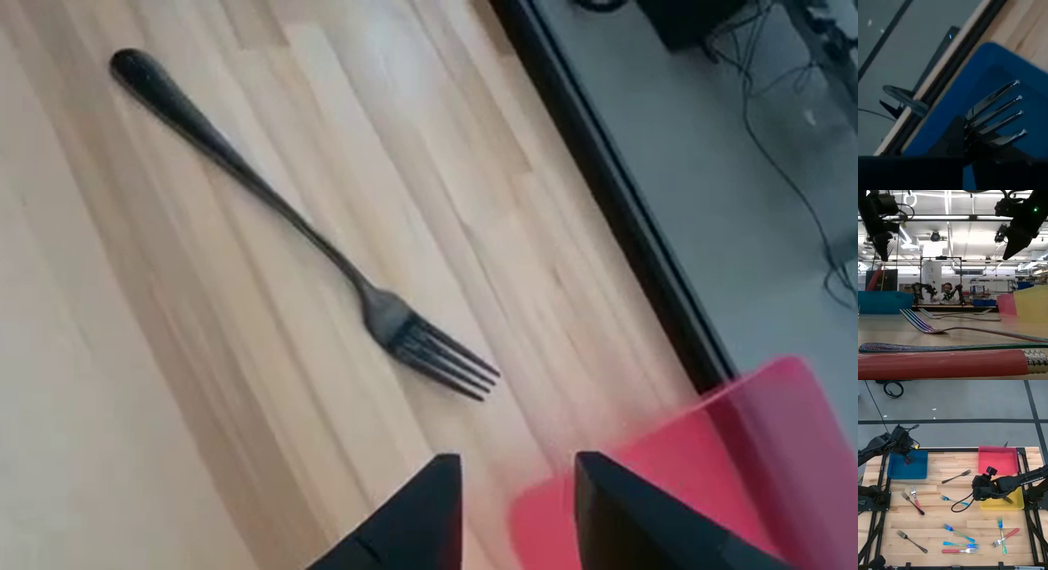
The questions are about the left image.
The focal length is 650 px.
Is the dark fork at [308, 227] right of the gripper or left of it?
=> left
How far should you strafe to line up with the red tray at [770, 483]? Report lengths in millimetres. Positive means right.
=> +168
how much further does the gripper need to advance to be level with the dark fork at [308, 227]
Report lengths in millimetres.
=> 192
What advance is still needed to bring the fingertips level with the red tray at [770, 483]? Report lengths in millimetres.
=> 233
